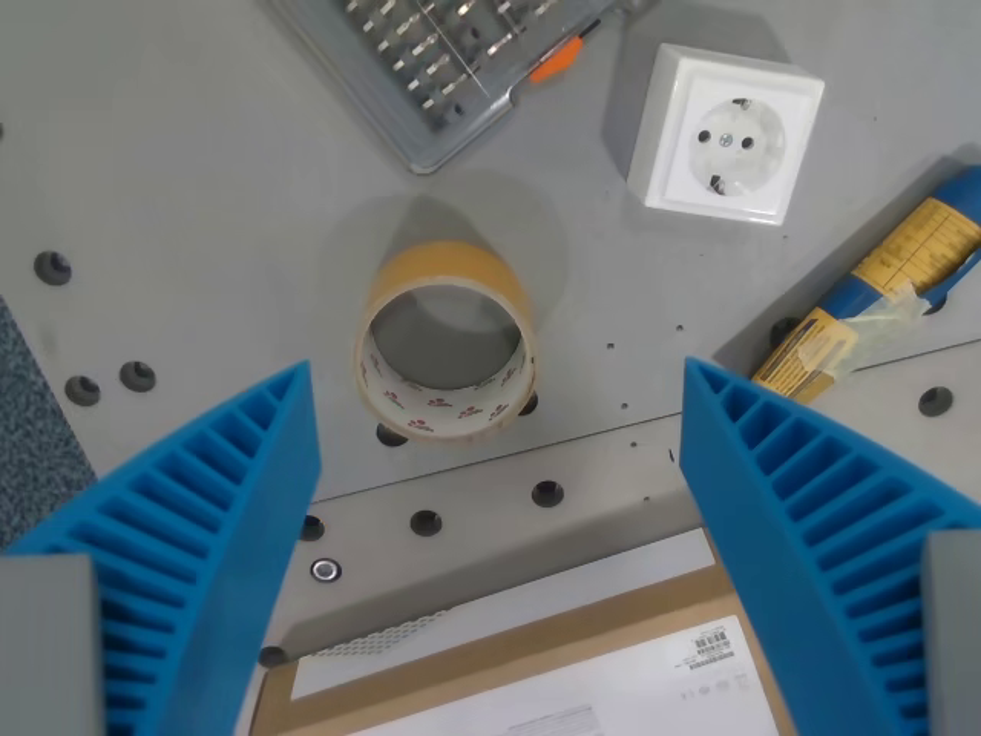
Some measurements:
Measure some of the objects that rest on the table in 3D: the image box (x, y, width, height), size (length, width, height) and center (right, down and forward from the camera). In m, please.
white power socket: [628, 44, 197, 181], [0.064, 0.062, 0.051], [0.098, -0.104, 0.405] m
yellow tape roll: [354, 242, 184, 198], [0.087, 0.082, 0.052], [-0.021, -0.015, 0.444] m

